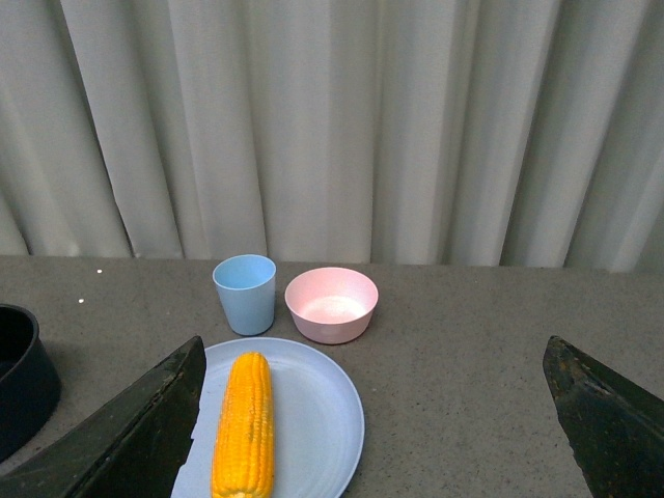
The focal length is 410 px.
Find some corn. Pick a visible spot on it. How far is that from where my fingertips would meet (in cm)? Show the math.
Where the fingertips would meet: at (365, 346), depth ≈ 10.0 cm
Corn: at (244, 425), depth ≈ 35.2 cm
Forward = object depth − fingertip depth = 35.2 − 10.0 = 25.2 cm
Right of the fingertips ≈ -8.3 cm
Down from the fingertips ≈ 12.5 cm
Total distance = √(forward² + right² + down²) = √(25.2² + (-8.3)² + 12.5²) = 29.3 cm
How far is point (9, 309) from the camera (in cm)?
42.9
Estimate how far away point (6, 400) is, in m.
0.367
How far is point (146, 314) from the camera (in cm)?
56.5
